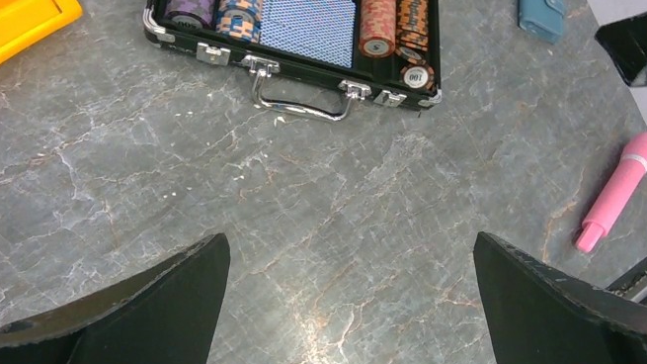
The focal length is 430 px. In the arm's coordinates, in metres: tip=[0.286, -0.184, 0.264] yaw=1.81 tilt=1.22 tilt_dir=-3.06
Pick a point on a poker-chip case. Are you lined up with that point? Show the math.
Poker-chip case: at (311, 71)
Where the gripper would land, going straight down: (241, 292)
Gap right in the picture ≈ 0.045 m
Gap up in the picture ≈ 0.205 m
Picture right, in the arm's axes = (cos(yaw), sin(yaw)) = (cos(1.81), sin(1.81)) = (-0.237, 0.972)
Picture up, in the arm's axes = (-sin(yaw), cos(yaw)) = (-0.972, -0.237)
Move = gap right * picture right + gap up * picture up = 0.045 * (-0.237, 0.972) + 0.205 * (-0.972, -0.237) = (-0.210, -0.005) m
Target = tip + move = (0.286, -0.184) + (-0.210, -0.005) = (0.076, -0.189) m
Distance to move = sqrt((-0.210)^2 + (-0.005)^2) = 0.210 m
Lined up (within 0.02 m)? 0.210 >= 0.02, so no
